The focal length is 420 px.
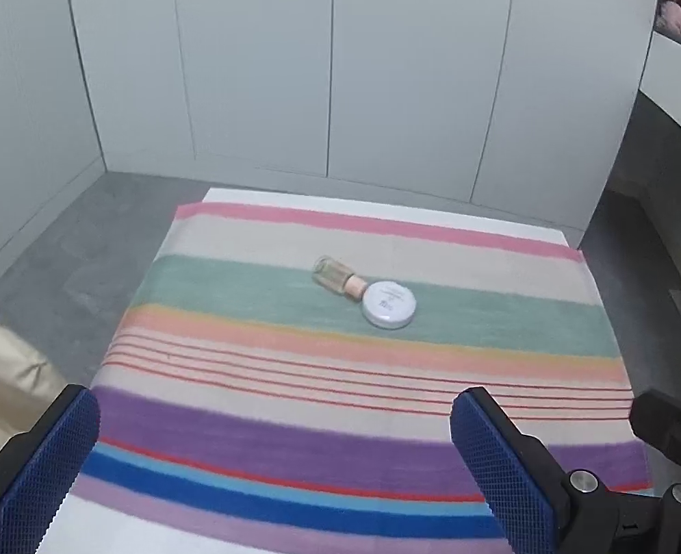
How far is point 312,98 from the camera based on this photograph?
3.808 ft

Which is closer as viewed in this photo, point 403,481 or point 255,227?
point 403,481

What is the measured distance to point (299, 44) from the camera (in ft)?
3.430

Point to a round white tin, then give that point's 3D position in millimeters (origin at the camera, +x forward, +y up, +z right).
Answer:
[390, 305], at (434, -30, 52)

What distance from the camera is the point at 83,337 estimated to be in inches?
35.71

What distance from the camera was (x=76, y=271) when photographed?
1061mm

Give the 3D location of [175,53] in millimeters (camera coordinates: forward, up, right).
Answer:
(1100, 698, -489)

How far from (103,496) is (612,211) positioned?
6.396 feet

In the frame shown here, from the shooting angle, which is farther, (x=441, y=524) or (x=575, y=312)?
(x=575, y=312)

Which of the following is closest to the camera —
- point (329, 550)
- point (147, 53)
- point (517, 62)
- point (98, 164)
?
point (329, 550)

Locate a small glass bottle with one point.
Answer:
[337, 278]

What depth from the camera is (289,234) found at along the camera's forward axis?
527mm

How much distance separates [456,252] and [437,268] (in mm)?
46

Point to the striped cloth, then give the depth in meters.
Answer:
(345,437), 0.341 meters

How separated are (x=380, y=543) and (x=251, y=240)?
14.65 inches

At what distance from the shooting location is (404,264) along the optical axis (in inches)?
19.84

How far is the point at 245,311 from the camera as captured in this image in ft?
1.413

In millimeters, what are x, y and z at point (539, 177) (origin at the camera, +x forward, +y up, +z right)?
(1188, 300, 632)

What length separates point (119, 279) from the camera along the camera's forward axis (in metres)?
1.061

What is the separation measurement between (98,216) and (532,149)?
55.96 inches
